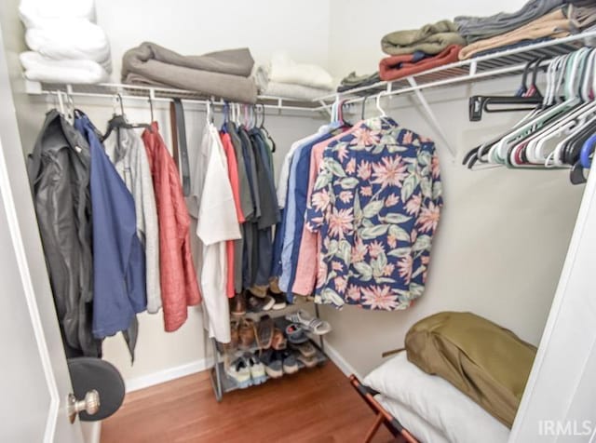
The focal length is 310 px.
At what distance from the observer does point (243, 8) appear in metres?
1.65

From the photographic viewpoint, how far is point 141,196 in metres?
1.23

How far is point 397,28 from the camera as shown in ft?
4.77

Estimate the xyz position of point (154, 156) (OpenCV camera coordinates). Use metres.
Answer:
(-0.61, -0.28, 1.33)

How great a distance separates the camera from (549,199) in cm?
97

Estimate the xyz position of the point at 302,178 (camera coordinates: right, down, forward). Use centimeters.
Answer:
(2, -18, 130)

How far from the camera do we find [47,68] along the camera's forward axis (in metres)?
1.12

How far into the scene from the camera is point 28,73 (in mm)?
1106

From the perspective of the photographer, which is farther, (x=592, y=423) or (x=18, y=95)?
(x=18, y=95)

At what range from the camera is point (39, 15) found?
1.06m

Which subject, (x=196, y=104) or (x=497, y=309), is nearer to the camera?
(x=497, y=309)

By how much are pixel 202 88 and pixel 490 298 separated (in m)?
1.45

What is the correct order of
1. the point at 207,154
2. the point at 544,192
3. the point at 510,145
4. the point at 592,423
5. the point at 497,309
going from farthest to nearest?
the point at 207,154 → the point at 497,309 → the point at 544,192 → the point at 510,145 → the point at 592,423

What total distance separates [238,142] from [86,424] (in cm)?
142

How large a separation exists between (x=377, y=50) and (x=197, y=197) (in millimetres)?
1162

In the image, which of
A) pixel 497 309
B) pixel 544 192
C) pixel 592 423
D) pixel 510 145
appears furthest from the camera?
pixel 497 309

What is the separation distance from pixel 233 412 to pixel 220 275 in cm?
81

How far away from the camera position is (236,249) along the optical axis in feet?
4.86

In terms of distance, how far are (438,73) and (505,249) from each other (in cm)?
67

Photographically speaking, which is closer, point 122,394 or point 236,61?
point 122,394

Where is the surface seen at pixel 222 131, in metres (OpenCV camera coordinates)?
(-0.35, -0.42, 1.45)

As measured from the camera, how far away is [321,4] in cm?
184

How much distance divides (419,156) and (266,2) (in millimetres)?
1232
